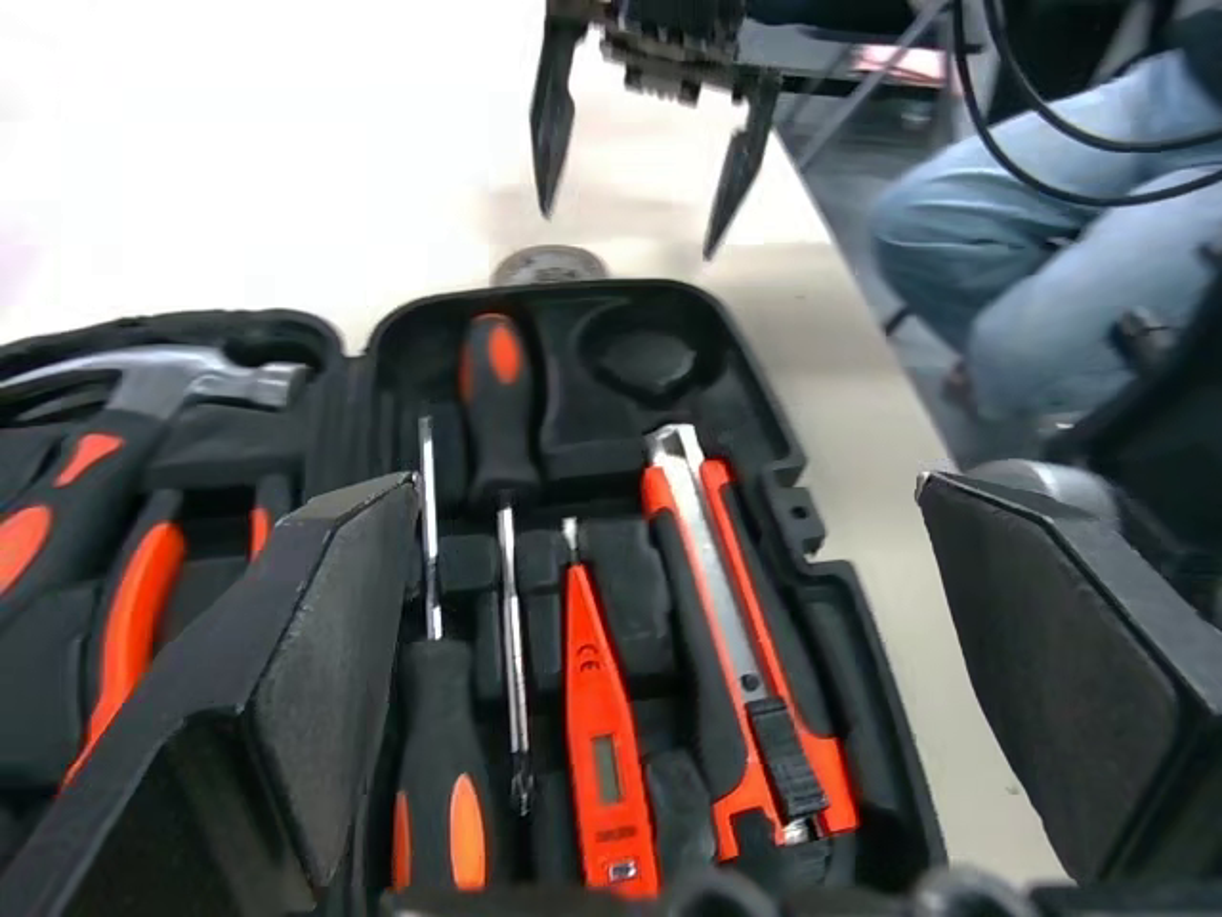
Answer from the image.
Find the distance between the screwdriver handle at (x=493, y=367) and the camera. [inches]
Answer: 10.6
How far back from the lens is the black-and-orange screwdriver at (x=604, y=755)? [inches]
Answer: 7.4
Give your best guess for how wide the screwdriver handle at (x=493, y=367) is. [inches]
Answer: 0.9
